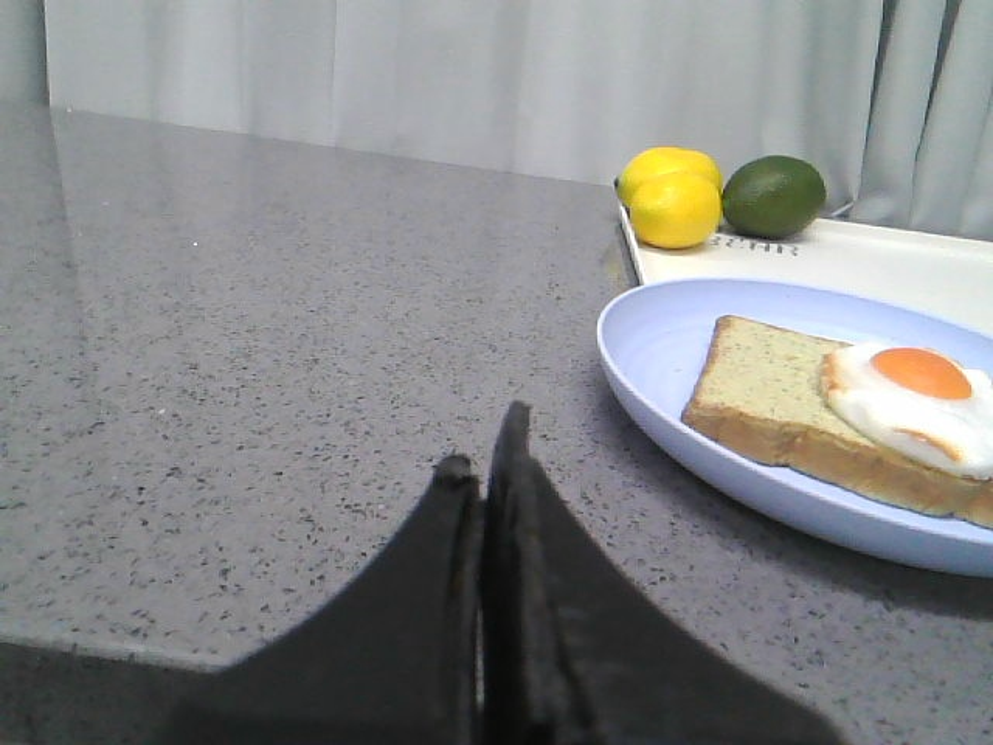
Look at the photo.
If the robot was trying to centre the plate at (x=657, y=326), did its aim overshoot to the left?
(A) yes (B) no
A
In normalised coordinates running from -1 at the left edge to +1 at the right edge, is the bread at (x=756, y=402)'s horizontal coordinate negative or positive?
(A) positive (B) negative
A
Plotting raw top-origin pixel (x, y) centers on a standard y-up chart, which point sits nearer the chart's top, the lemon at (x=677, y=205) or the bread at (x=756, y=402)?
(A) the bread (B) the lemon
A
If one sentence says the lemon at (x=677, y=205) is not left of centre and another says the lemon at (x=677, y=205) is not right of centre, which sentence is wrong, the second or the first?
(A) the first (B) the second
B
